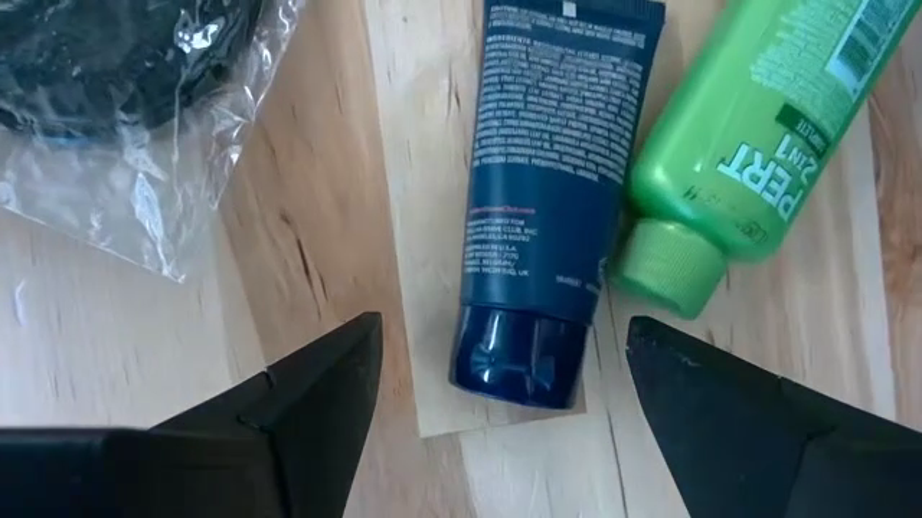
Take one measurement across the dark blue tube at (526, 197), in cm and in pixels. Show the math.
Physical size ≈ 3.4 cm
Edge pixels: (468, 192), (623, 206)
Size in the image = √((623 − 468)² + (206 − 192)²) = 156 px
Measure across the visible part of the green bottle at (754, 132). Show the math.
Physical size ≈ 3.5 cm
Edge pixels: (679, 88), (821, 172)
Size in the image = √((821 − 679)² + (172 − 88)²) = 165 px
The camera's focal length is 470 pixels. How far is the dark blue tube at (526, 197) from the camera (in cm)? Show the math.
Distance = focal length × physical size ÷ size in the image = 470 × 3.4 ÷ 156 = 10.2 cm
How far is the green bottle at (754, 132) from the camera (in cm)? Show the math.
Distance = focal length × physical size ÷ size in the image = 470 × 3.5 ÷ 165 = 10.0 cm
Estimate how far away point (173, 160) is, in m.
0.11
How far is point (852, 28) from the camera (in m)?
0.10
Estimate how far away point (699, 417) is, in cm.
7.9
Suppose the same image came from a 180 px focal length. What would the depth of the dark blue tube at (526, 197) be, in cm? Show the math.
Distance = focal length × physical size ÷ size in the image = 180 × 3.4 ÷ 156 = 3.9 cm
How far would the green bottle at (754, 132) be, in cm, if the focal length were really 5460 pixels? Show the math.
Distance = focal length × physical size ÷ size in the image = 5460 × 3.5 ÷ 165 = 115.8 cm
